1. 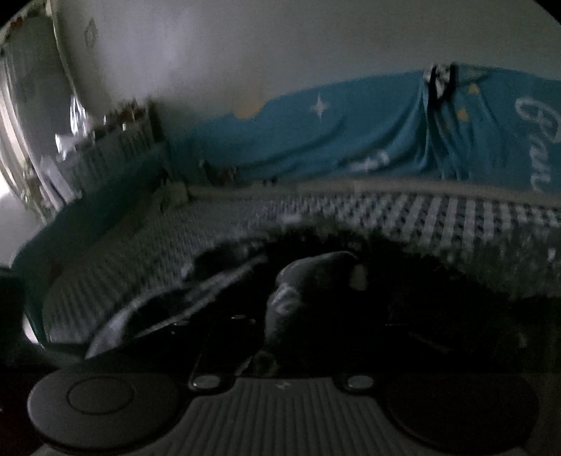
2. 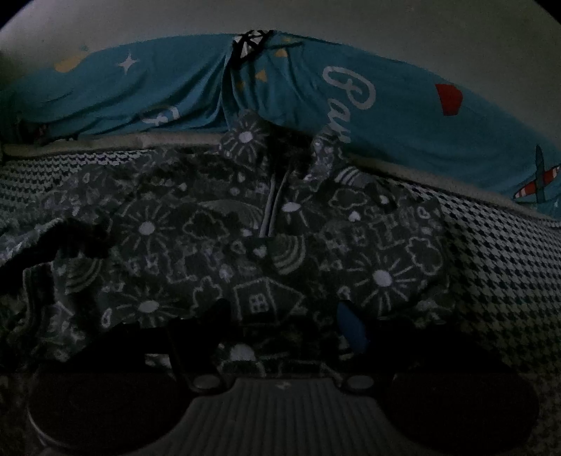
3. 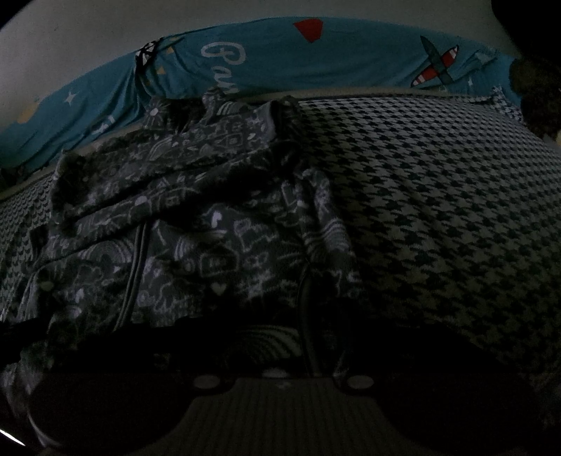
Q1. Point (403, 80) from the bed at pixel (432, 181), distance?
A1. 0.370 m

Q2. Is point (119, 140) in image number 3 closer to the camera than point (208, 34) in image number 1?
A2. yes

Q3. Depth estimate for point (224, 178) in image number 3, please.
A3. 0.229 m

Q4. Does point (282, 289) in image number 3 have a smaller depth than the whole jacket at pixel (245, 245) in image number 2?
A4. yes

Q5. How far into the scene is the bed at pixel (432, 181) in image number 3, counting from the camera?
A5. 0.263 m

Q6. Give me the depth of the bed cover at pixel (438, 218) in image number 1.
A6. 0.284 m

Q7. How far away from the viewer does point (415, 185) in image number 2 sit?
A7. 0.363 m

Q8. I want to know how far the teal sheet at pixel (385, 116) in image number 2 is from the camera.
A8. 0.347 m

